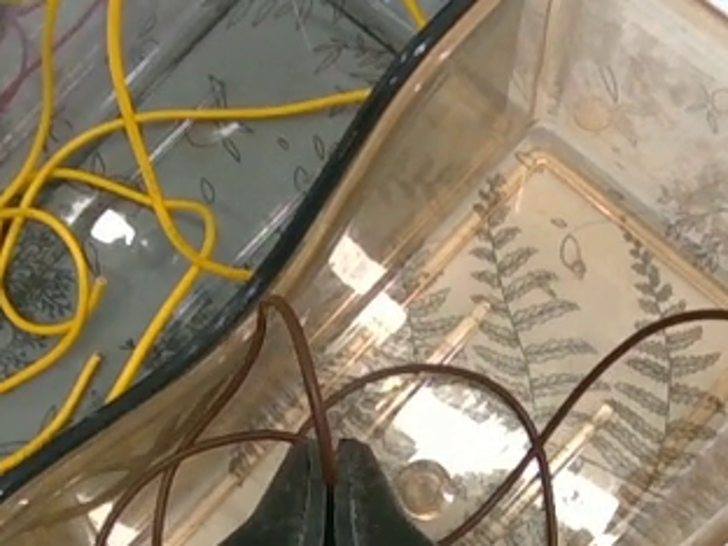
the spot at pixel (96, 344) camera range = 201 mm
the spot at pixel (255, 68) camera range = 215 mm
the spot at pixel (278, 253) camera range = 155 mm
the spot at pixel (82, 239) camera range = 208 mm
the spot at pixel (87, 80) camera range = 211 mm
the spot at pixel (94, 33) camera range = 211 mm
